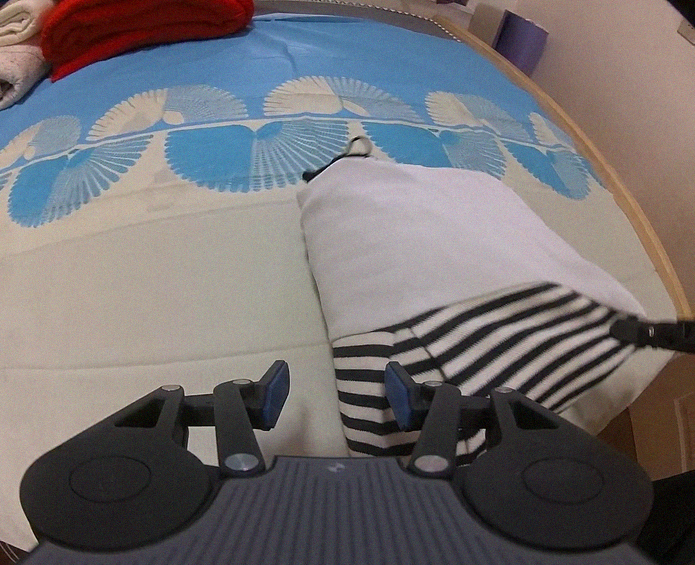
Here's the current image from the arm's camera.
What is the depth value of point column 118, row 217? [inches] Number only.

12.1

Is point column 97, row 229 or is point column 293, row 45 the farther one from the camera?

point column 293, row 45

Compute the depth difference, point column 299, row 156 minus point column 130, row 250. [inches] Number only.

5.0

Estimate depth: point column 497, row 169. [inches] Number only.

18.9

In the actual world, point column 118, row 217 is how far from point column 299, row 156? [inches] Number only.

9.8

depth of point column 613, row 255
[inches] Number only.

17.7

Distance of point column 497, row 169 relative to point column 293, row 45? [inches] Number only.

21.9

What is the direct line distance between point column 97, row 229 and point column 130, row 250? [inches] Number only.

3.0

